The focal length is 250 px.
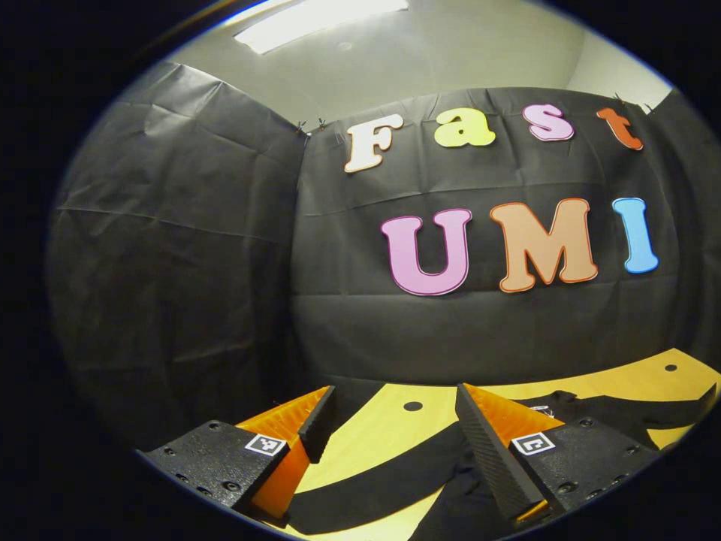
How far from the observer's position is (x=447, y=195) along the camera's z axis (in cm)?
72.1

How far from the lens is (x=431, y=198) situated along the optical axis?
74.9cm

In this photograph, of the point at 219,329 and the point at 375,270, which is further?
the point at 375,270

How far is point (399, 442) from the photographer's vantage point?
38.5 cm

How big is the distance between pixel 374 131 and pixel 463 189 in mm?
557

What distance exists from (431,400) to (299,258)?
0.773 m

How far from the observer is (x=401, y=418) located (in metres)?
0.485

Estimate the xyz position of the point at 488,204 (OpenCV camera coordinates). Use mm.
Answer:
(400, -246, 652)

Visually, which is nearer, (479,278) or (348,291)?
(479,278)

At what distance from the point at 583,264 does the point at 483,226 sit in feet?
1.202

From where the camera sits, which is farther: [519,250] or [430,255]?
[430,255]

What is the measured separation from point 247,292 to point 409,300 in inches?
21.01

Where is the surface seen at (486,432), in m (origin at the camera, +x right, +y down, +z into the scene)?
(0.050, 0.080, 0.069)

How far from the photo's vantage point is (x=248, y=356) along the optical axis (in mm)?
651

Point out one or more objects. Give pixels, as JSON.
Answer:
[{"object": "black garment", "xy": [625, 412]}]

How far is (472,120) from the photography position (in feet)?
2.281

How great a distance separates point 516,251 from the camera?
1.965 ft

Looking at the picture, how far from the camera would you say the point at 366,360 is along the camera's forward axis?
78.3 centimetres
